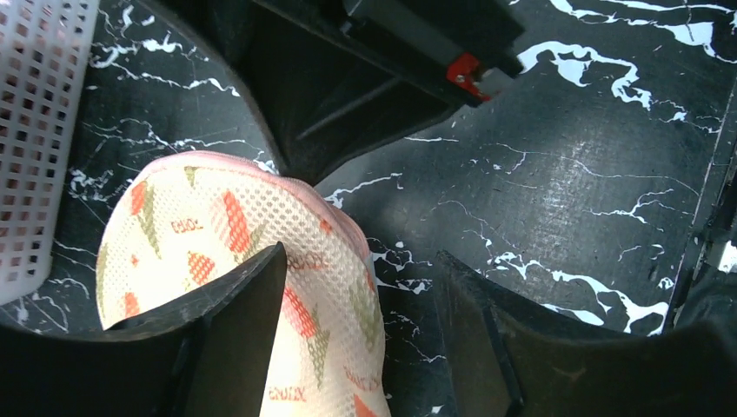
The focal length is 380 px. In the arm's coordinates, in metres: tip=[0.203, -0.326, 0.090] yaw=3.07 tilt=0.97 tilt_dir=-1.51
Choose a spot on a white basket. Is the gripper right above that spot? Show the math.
White basket: pixel (47, 26)
Going straight down, the gripper lands at: (356, 259)
Error right in the image ≈ -0.216 m
Error up in the image ≈ 0.147 m
Image right, in the arm's axes = (cos(yaw), sin(yaw)) = (cos(3.07), sin(3.07)) = (-0.997, 0.072)
Image up, in the arm's axes = (-sin(yaw), cos(yaw)) = (-0.072, -0.997)
Move = error right × image right + error up × image up = -0.216 × (-0.997, 0.072) + 0.147 × (-0.072, -0.997) = (0.205, -0.162) m
Goal = tip + move = (0.203, -0.326) + (0.205, -0.162) = (0.408, -0.488) m
Distance to move = √(0.205² + (-0.162)²) = 0.261 m
Lined up (within 0.02 m)? 0.261 ≥ 0.02, so no
